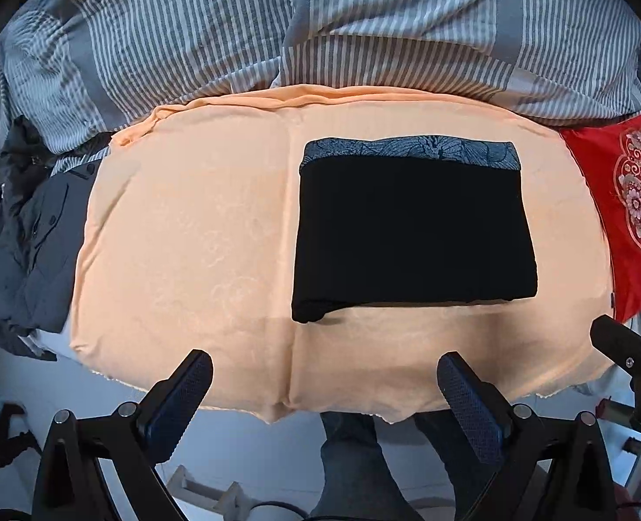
When you look at this photo, can you tell me which of the two, the black pants at (x=412, y=229) or the spot at (x=107, y=356), is positioned farther away from the camera that took it?
Answer:
The spot at (x=107, y=356).
When you look at this photo, can you tell me which of the two, the peach blanket at (x=189, y=247) or the spot at (x=367, y=235), is positioned farther away from the camera that took it?
Answer:
The peach blanket at (x=189, y=247).
When you look at this photo, can you tell me which of the two, the spot at (x=132, y=292) or the spot at (x=337, y=241), is positioned farther away from the camera that took it?
Answer:
The spot at (x=132, y=292).
When you look at this photo, can you tell me which of the two, the spot at (x=160, y=89) or the spot at (x=434, y=241), is positioned farther away from the camera that took it?
Answer:
The spot at (x=160, y=89).
What's the 3D distance the black pants at (x=412, y=229) to the peach blanket at (x=189, y=247)? No need to be exact.
Answer:
About 11 inches.
Guess how far the spot at (x=254, y=364) is from the lens. No need to be exact.
Answer:
About 13 inches.
Q: distance between the spot at (x=367, y=235) and the spot at (x=160, y=89)? No need to be exact.
Answer:
About 18 inches.
